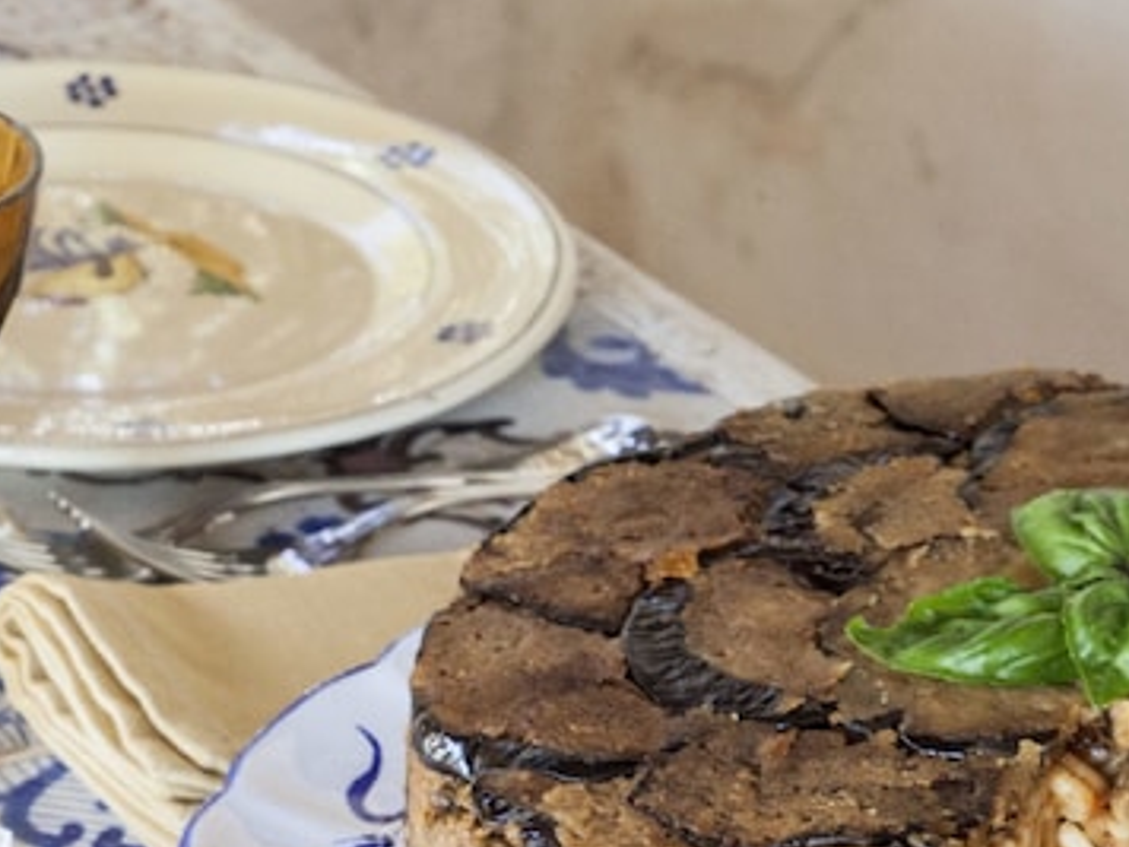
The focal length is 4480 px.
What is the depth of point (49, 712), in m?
0.96
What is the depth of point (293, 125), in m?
1.24
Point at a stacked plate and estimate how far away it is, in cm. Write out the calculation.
Pixel: (248, 271)
Edge pixels: (26, 277), (572, 264)
Size in pixels = sqrt((572 - 26)^2 + (277 - 264)^2) = 546 px
Real size: about 14.2 cm
Depth = focal length * real size / size in pixels = 4480 * 14.2 / 546 = 116.5 cm
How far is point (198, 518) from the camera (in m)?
1.04
